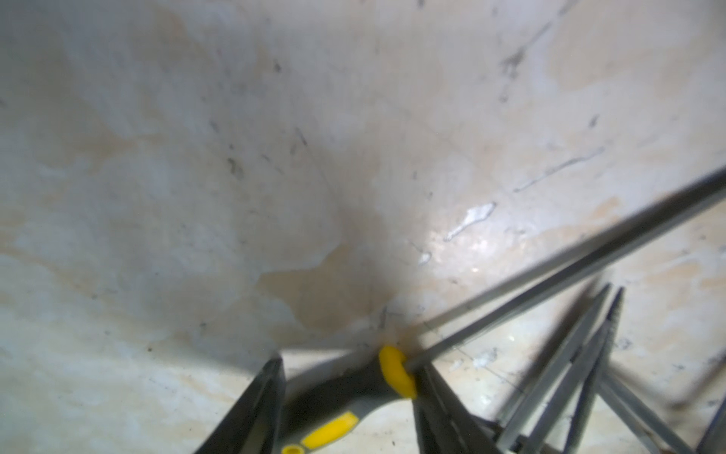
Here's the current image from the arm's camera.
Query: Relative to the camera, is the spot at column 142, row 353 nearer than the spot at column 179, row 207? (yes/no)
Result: No.
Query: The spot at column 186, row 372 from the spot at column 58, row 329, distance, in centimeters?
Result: 4.2
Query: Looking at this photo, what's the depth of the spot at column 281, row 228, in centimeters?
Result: 6.8
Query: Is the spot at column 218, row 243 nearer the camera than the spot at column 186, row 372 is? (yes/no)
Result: Yes.
